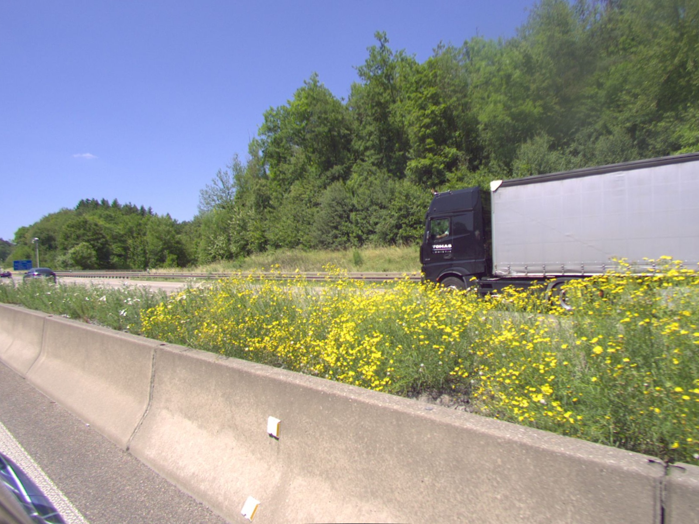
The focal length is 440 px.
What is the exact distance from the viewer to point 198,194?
73.4 m

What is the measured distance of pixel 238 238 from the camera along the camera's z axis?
4825cm

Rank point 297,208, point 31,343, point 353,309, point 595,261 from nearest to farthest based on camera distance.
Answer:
point 353,309, point 31,343, point 595,261, point 297,208

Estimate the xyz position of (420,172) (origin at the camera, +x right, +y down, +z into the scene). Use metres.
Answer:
(6.01, -7.32, 36.52)

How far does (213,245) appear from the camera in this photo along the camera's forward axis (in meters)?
51.7

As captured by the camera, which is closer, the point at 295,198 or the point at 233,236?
the point at 295,198

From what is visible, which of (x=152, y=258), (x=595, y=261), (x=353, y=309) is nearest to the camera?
(x=353, y=309)

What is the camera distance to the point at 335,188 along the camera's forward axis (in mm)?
39092

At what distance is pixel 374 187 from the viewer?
37.6 m

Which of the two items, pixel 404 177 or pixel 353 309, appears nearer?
pixel 353 309

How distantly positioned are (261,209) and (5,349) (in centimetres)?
4384

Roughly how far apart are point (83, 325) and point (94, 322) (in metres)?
0.45

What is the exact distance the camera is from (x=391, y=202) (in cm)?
3543

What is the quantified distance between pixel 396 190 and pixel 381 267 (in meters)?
8.13

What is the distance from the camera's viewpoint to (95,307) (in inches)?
292

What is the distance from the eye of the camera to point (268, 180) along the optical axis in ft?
200

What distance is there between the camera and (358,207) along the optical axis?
122 ft

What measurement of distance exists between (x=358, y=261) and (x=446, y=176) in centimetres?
933

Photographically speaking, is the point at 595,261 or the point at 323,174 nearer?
the point at 595,261

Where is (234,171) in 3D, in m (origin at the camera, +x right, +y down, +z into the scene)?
(-15.79, -12.04, 60.19)

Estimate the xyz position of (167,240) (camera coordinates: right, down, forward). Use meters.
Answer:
(-27.88, -3.20, 67.63)

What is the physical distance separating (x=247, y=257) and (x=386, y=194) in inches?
820

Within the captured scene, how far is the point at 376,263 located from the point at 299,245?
12.9 meters
